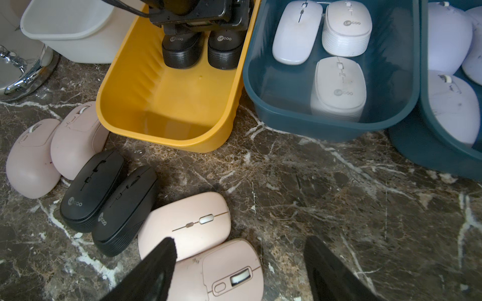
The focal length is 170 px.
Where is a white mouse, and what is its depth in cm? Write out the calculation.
Position in the image: (300, 20)
Edges: (278, 25), (315, 37)
Apparent size = √((315 − 278)² + (37 − 25)²) = 39 px
Real size ≈ 5.5 cm
Depth = focal length × real size / apparent size = 170 × 5.5 / 39 = 24.0 cm
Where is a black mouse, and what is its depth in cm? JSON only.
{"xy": [103, 172], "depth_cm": 21.6}
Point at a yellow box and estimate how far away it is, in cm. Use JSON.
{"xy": [161, 104], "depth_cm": 26.0}
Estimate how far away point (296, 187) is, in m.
0.20
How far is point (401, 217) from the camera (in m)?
0.18
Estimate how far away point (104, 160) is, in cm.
22.7
